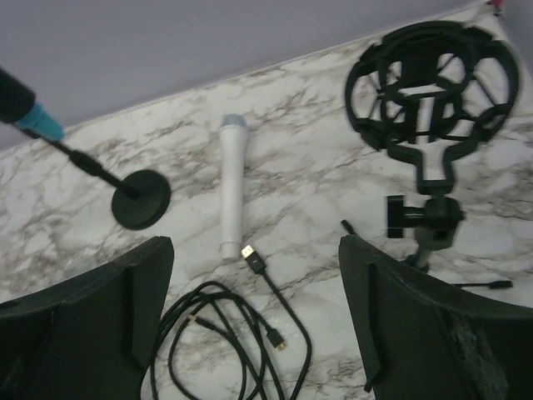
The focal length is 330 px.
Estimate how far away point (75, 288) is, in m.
0.087
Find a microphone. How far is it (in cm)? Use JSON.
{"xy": [234, 131], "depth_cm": 50.7}
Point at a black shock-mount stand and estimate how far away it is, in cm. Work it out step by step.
Position in the image: (425, 47)
Edge pixels: (345, 103), (465, 156)
Size in the image = √((465 − 345)² + (156 − 103)²) = 131 px
Actual size ≈ 7.5 cm
Depth = focal length × actual size ÷ size in the image = 330 × 7.5 ÷ 131 = 18.9 cm
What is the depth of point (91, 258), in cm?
54.3
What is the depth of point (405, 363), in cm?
7.7
